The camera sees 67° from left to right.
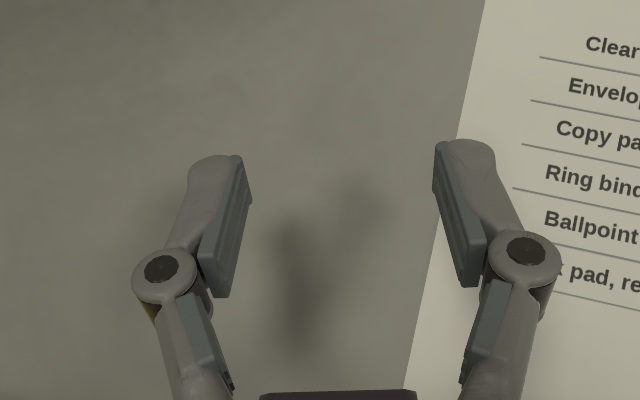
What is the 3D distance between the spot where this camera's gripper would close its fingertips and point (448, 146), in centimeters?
2.8

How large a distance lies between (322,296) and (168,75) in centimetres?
9.3

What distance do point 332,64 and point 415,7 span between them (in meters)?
0.034

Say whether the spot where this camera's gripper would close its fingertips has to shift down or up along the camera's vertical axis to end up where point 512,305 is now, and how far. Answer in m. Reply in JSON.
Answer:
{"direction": "down", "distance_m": 0.020}

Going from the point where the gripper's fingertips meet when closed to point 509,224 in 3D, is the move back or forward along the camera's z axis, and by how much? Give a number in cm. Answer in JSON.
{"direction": "back", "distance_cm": 2.4}

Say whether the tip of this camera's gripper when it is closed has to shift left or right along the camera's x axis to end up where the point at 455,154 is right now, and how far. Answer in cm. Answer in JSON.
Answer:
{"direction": "right", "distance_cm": 2.7}

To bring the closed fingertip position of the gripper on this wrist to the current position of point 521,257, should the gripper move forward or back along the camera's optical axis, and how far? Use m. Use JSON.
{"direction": "back", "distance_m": 0.032}

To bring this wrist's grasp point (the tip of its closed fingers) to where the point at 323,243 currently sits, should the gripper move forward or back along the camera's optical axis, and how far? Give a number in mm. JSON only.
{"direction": "forward", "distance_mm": 42}

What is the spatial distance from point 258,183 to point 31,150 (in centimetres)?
8.3

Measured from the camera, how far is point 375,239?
160 millimetres

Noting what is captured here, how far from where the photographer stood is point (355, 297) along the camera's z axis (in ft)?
0.524

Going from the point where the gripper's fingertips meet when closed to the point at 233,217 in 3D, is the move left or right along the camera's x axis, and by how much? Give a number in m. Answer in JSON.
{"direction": "left", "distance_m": 0.025}

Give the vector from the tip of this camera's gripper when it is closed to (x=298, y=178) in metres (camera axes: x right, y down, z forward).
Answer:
(-0.012, -0.005, 0.044)

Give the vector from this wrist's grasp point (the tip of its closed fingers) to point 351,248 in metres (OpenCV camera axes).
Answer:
(0.006, 0.019, 0.041)

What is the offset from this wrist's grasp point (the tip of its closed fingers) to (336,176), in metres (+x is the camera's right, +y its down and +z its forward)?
(0.001, -0.005, 0.043)

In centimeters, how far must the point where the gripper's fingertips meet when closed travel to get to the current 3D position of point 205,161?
3.4

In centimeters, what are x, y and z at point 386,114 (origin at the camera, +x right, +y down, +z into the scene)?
(2.2, -2.9, 16.3)

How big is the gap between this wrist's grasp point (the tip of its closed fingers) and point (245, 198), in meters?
0.024

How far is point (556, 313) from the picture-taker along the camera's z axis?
15.4cm

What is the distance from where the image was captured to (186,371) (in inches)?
3.13
